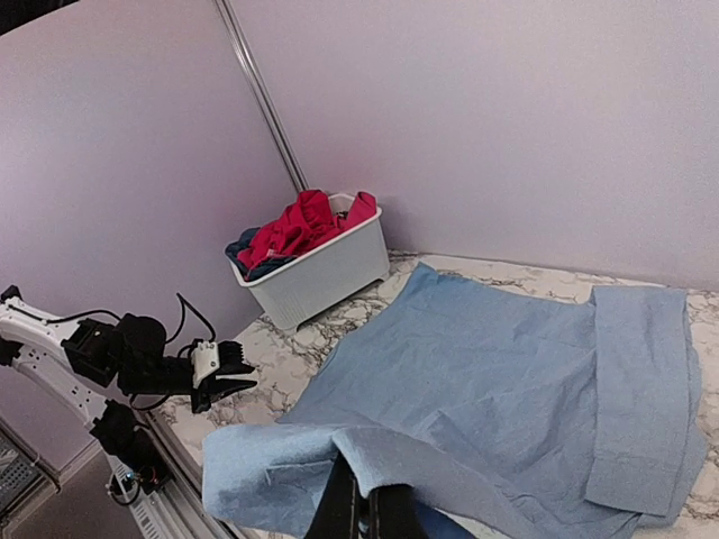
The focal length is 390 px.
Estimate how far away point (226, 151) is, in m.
0.955
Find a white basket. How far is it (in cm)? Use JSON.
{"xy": [308, 285], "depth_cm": 81.8}
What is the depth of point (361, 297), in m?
0.894
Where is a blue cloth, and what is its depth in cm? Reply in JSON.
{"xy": [533, 418], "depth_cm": 47.2}
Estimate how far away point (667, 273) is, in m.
0.542
